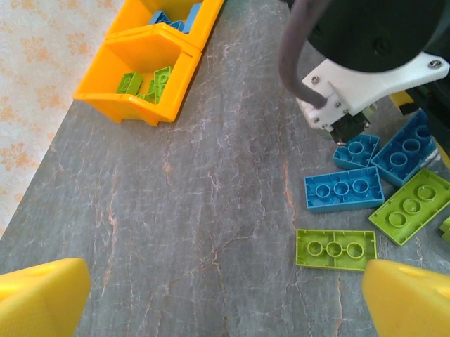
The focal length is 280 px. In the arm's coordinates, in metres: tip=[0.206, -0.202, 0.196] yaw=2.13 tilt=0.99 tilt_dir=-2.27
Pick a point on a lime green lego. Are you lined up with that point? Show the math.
Lime green lego: at (424, 196)
Spot straight below the gripper: (319, 294)
Offset right in the image: about 0.099 m
Offset up in the image: about 0.071 m
Image right, in the arm's axes = (cos(yaw), sin(yaw)) = (cos(2.13), sin(2.13)) = (-0.531, 0.848)
Image up, in the arm's axes = (-sin(yaw), cos(yaw)) = (-0.848, -0.531)
Move = offset right * image right + offset up * image up = 0.099 * (-0.531, 0.848) + 0.071 * (-0.848, -0.531) = (-0.113, 0.046) m
Goal = tip + move = (0.206, -0.202) + (-0.113, 0.046) = (0.093, -0.156) m
Distance to move = sqrt((-0.113)^2 + 0.046^2) = 0.122 m
Lined up (within 0.02 m)? 0.122 >= 0.02, so no
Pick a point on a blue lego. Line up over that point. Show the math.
Blue lego: at (354, 189)
Spot straight below the gripper: (319, 294)
Offset right in the image: about 0.047 m
Offset up in the image: about 0.083 m
Image right, in the arm's axes = (cos(yaw), sin(yaw)) = (cos(2.13), sin(2.13)) = (-0.531, 0.848)
Image up, in the arm's axes = (-sin(yaw), cos(yaw)) = (-0.848, -0.531)
Move = offset right * image right + offset up * image up = 0.047 * (-0.531, 0.848) + 0.083 * (-0.848, -0.531) = (-0.095, -0.004) m
Goal = tip + move = (0.206, -0.202) + (-0.095, -0.004) = (0.111, -0.206) m
Distance to move = sqrt((-0.095)^2 + (-0.004)^2) = 0.095 m
Lined up already (within 0.02 m)? 0.095 >= 0.02, so no
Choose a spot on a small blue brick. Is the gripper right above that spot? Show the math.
Small blue brick: at (360, 150)
Spot straight below the gripper: (319, 294)
Offset right in the image: about 0.060 m
Offset up in the image: about 0.123 m
Image right, in the arm's axes = (cos(yaw), sin(yaw)) = (cos(2.13), sin(2.13)) = (-0.531, 0.848)
Image up, in the arm's axes = (-sin(yaw), cos(yaw)) = (-0.848, -0.531)
Move = offset right * image right + offset up * image up = 0.060 * (-0.531, 0.848) + 0.123 * (-0.848, -0.531) = (-0.136, -0.014) m
Goal = tip + move = (0.206, -0.202) + (-0.136, -0.014) = (0.070, -0.216) m
Distance to move = sqrt((-0.136)^2 + (-0.014)^2) = 0.137 m
Lined up (within 0.02 m)? 0.137 >= 0.02, so no
